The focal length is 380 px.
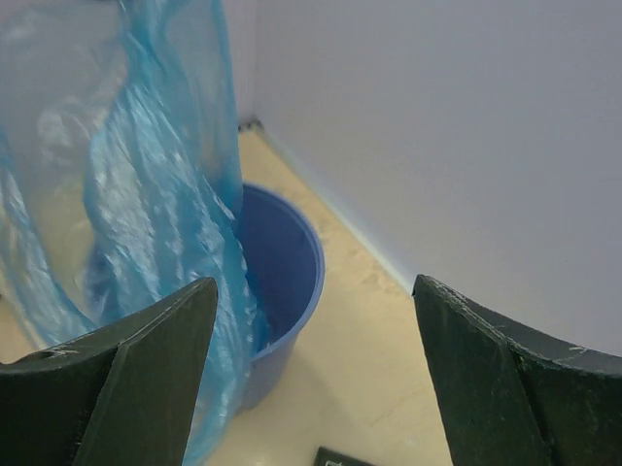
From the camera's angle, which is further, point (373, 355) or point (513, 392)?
point (373, 355)

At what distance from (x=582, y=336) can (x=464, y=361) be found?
1.807 feet

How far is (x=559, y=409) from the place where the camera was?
0.198 feet

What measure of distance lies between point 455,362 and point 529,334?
2.4 centimetres

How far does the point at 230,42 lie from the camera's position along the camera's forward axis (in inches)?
33.75

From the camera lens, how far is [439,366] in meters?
0.120

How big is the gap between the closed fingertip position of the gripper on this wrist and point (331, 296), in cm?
57.7

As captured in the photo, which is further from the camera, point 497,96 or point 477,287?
point 477,287

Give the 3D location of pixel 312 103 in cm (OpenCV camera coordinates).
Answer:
(-1.4, -29.0, 81.7)

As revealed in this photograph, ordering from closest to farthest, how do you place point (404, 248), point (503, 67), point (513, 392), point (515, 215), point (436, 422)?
1. point (513, 392)
2. point (503, 67)
3. point (515, 215)
4. point (436, 422)
5. point (404, 248)

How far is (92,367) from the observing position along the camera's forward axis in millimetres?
68

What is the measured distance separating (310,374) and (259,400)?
3.91 inches

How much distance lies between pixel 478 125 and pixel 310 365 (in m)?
0.449

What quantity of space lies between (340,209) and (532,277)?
0.420 meters

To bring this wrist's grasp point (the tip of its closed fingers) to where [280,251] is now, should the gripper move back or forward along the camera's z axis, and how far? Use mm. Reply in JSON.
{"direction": "forward", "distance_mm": 384}

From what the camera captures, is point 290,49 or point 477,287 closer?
point 477,287

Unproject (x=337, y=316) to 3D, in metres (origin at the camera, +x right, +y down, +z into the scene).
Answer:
(0.034, 0.140, 0.695)

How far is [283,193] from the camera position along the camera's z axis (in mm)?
869

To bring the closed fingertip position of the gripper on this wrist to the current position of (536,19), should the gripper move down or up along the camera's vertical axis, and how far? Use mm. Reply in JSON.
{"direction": "up", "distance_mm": 269}

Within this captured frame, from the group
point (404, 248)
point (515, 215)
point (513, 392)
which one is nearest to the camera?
point (513, 392)

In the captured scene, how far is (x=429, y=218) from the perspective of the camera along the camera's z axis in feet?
2.223

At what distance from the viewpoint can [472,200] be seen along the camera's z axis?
0.590 m

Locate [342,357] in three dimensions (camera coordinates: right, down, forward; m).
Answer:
(0.040, 0.201, 0.646)

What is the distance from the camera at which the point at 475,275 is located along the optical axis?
641 mm

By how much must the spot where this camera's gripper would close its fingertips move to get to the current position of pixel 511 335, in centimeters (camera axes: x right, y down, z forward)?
(4.6, 0.4, -6.2)

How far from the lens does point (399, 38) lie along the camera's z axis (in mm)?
584

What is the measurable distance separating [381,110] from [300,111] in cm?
25.1
